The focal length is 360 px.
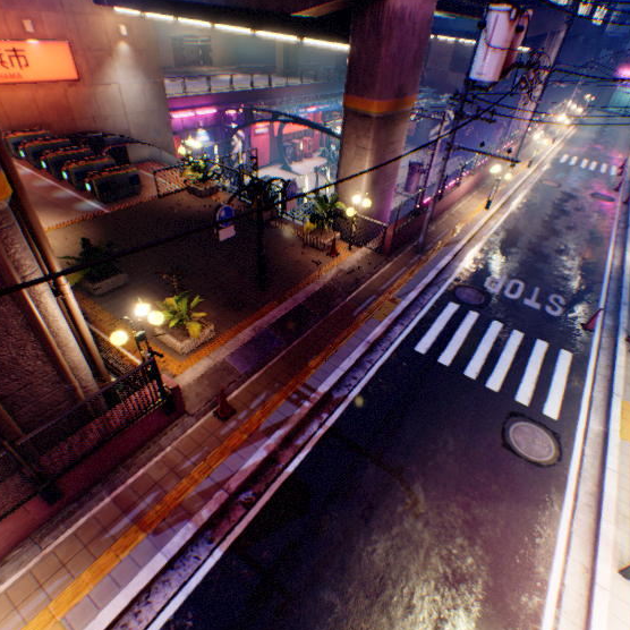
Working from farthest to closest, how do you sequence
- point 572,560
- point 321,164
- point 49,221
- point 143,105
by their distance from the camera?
point 321,164
point 143,105
point 49,221
point 572,560

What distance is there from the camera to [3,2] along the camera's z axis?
16902mm

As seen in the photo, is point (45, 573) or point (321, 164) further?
point (321, 164)

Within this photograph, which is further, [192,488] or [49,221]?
[49,221]

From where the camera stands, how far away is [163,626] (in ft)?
18.2

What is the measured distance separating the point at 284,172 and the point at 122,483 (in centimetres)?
3725

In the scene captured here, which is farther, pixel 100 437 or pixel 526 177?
pixel 526 177

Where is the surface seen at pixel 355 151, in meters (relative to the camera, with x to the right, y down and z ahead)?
(1.54, -6.06, 13.67)

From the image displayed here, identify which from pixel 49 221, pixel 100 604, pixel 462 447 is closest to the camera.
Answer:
pixel 100 604

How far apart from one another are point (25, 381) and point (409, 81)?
14425 millimetres

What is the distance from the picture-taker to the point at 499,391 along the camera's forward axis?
9.71 metres

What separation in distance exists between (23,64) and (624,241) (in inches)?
1195

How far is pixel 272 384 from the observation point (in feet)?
30.0

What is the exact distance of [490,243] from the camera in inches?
662

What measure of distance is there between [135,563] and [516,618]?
254 inches

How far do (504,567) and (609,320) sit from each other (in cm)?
1048

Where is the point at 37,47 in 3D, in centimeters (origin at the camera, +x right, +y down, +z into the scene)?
(-1302, -1262, 1819)

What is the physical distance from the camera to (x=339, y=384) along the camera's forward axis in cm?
952

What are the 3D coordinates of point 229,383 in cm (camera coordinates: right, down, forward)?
(-208, 171, 899)

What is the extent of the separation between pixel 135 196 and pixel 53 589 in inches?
599

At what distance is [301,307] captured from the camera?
37.3ft

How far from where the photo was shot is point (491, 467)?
793 cm

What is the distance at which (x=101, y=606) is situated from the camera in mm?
5536
